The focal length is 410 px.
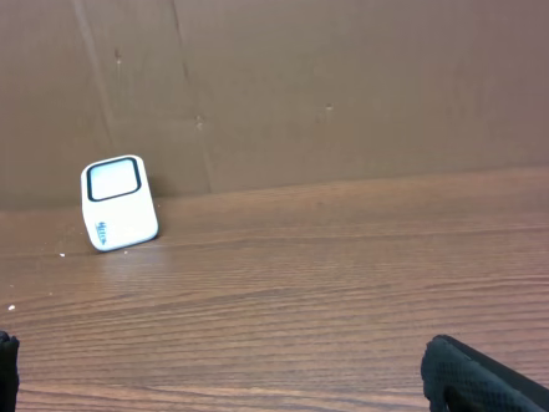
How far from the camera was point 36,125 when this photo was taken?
626 millimetres

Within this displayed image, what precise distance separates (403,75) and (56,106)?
1.711 feet

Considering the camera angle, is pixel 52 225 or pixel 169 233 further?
pixel 52 225

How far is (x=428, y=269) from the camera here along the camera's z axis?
416 millimetres

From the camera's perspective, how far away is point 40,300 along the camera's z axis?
0.432 meters

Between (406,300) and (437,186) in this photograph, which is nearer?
(406,300)

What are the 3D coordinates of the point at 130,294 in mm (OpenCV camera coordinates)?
(-158, 97, 426)

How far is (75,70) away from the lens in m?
0.581

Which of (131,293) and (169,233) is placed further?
(169,233)

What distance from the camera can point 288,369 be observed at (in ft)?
1.048

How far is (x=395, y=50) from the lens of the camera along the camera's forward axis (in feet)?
1.800

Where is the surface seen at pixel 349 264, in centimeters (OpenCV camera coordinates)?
(7.7, 6.2, 43.8)

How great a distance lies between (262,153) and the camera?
625mm

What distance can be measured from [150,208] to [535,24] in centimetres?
53.1

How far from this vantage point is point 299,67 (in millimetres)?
565

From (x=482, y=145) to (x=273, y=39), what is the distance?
32.9 cm

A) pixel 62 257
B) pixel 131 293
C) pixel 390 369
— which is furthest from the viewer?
pixel 62 257

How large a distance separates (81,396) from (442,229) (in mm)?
405

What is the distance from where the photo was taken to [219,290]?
0.418m

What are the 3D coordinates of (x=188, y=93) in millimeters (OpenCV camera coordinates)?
(-128, -166, 589)

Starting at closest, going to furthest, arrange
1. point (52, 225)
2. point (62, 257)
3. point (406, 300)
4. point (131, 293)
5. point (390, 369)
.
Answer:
point (390, 369), point (406, 300), point (131, 293), point (62, 257), point (52, 225)

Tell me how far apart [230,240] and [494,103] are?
39.9cm

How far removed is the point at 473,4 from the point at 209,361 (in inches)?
20.26
